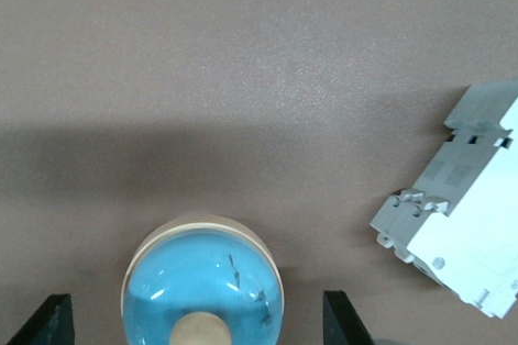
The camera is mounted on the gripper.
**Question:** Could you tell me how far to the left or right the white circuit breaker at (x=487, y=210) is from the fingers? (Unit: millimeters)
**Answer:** Right 97 millimeters

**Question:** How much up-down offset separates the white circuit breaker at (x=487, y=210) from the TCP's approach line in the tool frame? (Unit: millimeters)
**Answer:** Up 41 millimeters

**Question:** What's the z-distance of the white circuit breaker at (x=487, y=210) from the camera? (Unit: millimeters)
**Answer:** Approx. 140 millimeters

